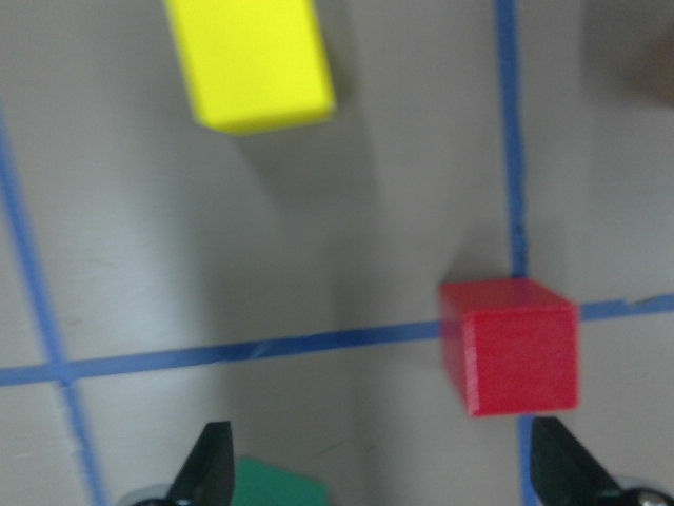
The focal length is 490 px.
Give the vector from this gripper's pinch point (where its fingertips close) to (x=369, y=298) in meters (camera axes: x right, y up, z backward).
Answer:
(0.003, 0.035, -0.089)

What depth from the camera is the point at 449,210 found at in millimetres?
242

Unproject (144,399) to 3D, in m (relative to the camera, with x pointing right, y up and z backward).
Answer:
(-0.102, -0.075, -0.256)

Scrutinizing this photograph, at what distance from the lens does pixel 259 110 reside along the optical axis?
18.2cm

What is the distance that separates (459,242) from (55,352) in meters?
0.21

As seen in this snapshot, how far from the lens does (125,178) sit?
234mm

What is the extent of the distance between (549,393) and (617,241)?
0.305 feet

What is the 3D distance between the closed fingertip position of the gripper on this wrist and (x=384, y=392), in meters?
0.10

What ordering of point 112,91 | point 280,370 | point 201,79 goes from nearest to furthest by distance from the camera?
point 201,79 < point 112,91 < point 280,370

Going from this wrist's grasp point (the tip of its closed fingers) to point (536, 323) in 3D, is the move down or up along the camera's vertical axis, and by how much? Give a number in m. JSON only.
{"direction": "up", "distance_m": 0.029}

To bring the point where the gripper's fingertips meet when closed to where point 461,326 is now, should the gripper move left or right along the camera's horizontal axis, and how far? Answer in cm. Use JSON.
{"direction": "right", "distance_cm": 3.9}

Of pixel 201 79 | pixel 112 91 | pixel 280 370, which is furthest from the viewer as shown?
pixel 280 370

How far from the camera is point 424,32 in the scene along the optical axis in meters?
0.22

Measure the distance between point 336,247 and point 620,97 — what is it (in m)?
0.15

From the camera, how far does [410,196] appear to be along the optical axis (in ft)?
0.79

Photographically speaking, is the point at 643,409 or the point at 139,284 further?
the point at 643,409

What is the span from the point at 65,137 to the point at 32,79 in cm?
2.9

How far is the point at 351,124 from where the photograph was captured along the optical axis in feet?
0.76

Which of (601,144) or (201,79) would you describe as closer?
(201,79)

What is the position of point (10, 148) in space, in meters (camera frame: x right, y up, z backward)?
(-0.155, 0.050, -0.229)

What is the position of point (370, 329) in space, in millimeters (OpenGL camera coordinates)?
(16, -38, -253)

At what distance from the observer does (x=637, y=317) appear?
0.26 m

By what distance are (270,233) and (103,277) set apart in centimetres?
8.6

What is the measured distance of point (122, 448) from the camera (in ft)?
0.86

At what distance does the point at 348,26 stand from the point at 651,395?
0.819ft

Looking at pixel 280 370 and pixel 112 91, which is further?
pixel 280 370

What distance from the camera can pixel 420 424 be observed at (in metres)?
0.27
